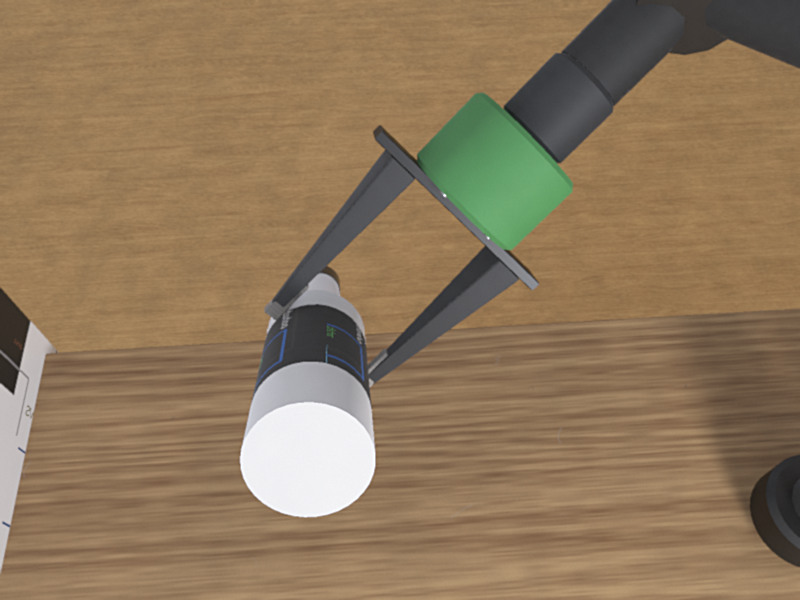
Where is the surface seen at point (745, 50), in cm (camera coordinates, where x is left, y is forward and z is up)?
(-76.6, 164.4, 55.3)

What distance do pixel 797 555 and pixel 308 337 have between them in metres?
0.341

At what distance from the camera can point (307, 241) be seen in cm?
138.9

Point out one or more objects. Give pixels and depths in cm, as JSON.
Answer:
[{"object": "bottle", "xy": [311, 407], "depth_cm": 32.2}]

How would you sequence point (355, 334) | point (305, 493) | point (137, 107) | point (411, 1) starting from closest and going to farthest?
point (305, 493)
point (355, 334)
point (137, 107)
point (411, 1)

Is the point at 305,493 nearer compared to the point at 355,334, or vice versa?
the point at 305,493

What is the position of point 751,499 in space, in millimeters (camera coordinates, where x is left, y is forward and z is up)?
(-237, 501, -135)

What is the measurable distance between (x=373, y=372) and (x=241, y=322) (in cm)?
89.7

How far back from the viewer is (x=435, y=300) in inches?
17.36

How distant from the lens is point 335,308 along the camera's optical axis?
1.407 feet

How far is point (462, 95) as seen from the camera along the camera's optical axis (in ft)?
5.188

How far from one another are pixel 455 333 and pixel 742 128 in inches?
47.85

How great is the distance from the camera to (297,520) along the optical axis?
0.504 metres

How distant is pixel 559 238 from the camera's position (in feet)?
4.548

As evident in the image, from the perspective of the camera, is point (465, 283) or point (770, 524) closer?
point (465, 283)

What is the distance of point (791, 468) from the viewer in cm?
48.3

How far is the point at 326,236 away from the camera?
1.327 feet
